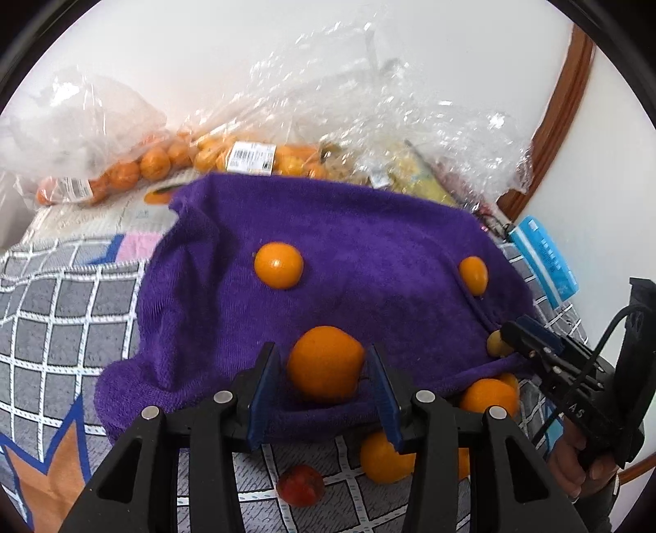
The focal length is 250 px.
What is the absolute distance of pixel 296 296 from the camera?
0.18m

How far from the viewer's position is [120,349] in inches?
4.66

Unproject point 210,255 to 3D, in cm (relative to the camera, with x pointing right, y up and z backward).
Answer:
(-7.5, 2.0, -15.6)

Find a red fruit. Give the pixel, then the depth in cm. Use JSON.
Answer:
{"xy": [300, 485], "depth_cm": 9.1}

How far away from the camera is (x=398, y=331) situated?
0.599 feet

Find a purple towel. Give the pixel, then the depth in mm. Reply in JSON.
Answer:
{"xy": [369, 230], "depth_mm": 252}

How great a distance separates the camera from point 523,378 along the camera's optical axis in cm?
18.2

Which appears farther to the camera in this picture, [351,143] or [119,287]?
[351,143]

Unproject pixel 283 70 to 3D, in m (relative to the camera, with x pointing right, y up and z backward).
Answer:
(-0.046, 0.244, -0.206)

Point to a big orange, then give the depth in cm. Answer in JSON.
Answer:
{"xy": [326, 363], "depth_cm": 11.6}

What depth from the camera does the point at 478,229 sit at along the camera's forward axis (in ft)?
0.91

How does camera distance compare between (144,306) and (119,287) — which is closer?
(144,306)

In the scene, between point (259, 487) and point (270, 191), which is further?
point (270, 191)

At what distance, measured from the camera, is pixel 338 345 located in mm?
120

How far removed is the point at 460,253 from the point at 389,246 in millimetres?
102

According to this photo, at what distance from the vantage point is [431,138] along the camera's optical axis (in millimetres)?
281

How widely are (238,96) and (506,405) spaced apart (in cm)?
37.2

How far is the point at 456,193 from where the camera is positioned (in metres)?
0.32

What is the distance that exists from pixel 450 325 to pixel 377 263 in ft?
0.28

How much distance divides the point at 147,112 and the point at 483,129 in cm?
37.9
